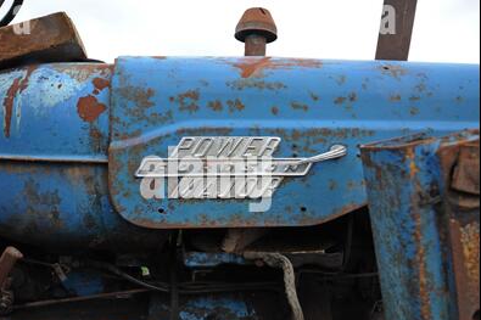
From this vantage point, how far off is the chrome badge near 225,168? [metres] The camera is 1.5 m from the chrome badge near 225,168.
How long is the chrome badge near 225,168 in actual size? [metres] Somewhere around 0.4 m.
